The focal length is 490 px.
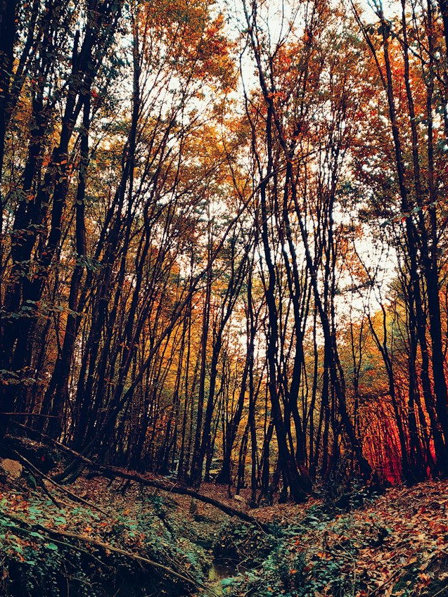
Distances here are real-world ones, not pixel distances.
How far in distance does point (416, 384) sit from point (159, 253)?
8.24 metres

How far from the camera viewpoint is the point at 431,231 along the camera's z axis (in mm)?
9121

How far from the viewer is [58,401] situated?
919cm

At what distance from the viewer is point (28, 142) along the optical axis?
7.06 metres

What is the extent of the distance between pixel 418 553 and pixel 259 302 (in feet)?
46.3

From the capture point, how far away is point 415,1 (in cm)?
922

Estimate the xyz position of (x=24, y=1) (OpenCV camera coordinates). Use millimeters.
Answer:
(-2725, -4060, 7193)

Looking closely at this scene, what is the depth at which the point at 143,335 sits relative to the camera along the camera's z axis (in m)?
15.6

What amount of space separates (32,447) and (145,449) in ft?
31.8

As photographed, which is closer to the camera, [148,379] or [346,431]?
[346,431]

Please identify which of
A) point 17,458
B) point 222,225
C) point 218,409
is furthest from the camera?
point 218,409

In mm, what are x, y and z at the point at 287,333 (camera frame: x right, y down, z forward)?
(2264, 1274, 17284)

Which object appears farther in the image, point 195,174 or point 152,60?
point 195,174

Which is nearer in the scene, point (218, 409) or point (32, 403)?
point (32, 403)

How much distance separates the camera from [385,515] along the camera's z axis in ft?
21.2

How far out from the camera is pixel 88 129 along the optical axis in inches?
327

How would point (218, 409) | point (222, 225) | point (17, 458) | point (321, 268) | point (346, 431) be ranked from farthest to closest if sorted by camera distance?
point (218, 409) > point (222, 225) > point (321, 268) > point (346, 431) > point (17, 458)

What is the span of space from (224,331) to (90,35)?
40.1ft

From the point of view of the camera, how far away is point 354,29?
1097cm

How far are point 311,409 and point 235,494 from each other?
14.4 ft

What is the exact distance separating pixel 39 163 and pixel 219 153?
791 centimetres

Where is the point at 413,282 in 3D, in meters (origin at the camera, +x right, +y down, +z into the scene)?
(3.93, -0.32, 10.03)

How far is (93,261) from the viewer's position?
8.39 metres
